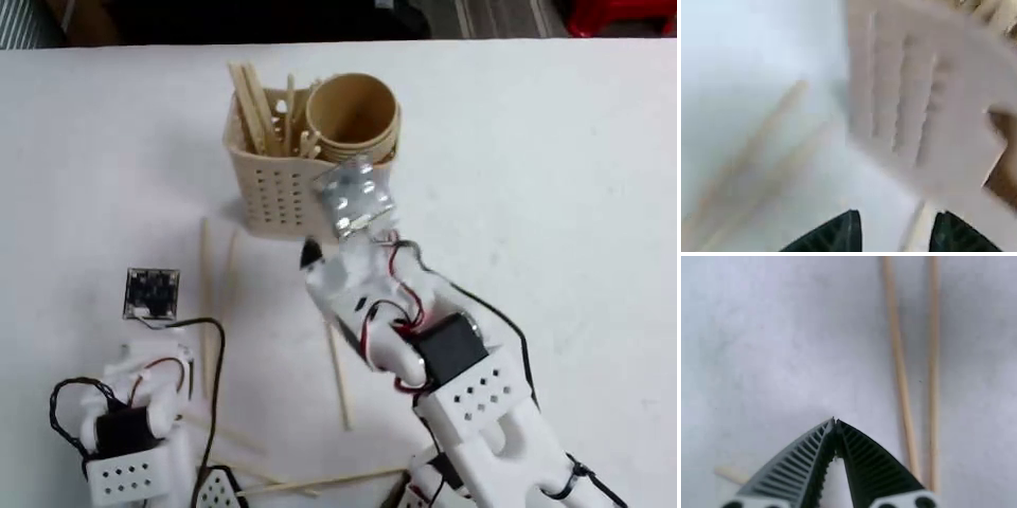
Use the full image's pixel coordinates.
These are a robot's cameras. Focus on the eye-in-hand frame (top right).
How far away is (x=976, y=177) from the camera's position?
0.220 m

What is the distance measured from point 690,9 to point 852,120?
16.7 cm

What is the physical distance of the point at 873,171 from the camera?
0.949ft

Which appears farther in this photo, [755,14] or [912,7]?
[755,14]

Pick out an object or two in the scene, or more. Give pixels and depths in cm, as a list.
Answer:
- basket [928, 111]: 20.0 cm

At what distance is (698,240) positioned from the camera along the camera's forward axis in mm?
271

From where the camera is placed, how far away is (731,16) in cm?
35.9

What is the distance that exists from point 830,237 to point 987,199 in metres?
0.132

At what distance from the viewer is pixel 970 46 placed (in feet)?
0.485

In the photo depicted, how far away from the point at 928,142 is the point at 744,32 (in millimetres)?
184

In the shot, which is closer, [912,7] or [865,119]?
[912,7]

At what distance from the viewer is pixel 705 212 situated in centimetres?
28.0

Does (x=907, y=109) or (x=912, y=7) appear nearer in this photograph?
(x=912, y=7)

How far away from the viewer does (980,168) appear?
210 millimetres

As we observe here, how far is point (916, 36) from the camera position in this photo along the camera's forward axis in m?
0.162

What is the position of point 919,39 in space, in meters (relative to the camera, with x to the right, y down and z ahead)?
(0.024, -0.030, 0.163)

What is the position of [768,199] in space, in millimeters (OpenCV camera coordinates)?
(-48, 44, 282)
